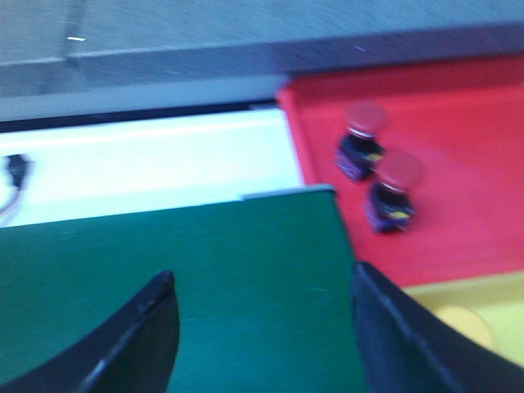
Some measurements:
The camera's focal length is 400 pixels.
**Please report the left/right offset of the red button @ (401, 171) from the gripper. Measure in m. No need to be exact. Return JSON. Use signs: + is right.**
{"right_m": 0.11}

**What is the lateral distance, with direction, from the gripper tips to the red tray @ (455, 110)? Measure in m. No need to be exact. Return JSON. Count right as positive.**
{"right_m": 0.22}

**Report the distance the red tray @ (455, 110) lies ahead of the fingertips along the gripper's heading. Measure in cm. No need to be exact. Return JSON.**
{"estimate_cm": 38}

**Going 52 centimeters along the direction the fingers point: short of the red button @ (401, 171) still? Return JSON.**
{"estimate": false}

